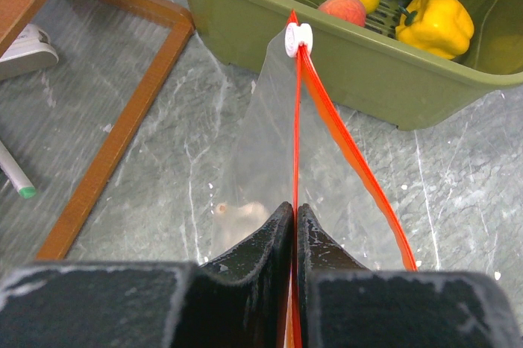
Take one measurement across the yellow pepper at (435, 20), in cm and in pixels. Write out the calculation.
True size ≈ 9.6 cm
Opposite edges: (401, 8), (472, 34)
Apparent size = √((472 - 401)² + (34 - 8)²) = 76 px
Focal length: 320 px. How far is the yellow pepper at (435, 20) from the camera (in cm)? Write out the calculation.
Depth = focal length · true size / apparent size = 320 · 9.6 / 76 = 40.4 cm
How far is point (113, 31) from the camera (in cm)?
40.2
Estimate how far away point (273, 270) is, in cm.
7.5
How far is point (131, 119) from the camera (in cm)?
35.4
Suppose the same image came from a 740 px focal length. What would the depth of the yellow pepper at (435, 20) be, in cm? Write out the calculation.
Depth = focal length · true size / apparent size = 740 · 9.6 / 76 = 93.5 cm
